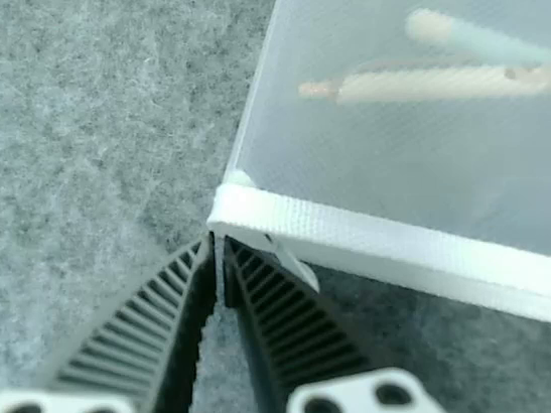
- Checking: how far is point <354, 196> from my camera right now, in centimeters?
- 14.8 centimeters
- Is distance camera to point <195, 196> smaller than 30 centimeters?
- yes
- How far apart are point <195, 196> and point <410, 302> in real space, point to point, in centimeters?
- 7.6 centimeters
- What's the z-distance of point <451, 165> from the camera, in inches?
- 5.8 inches
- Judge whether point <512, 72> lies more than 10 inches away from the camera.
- no
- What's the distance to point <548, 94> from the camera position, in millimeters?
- 148 millimeters
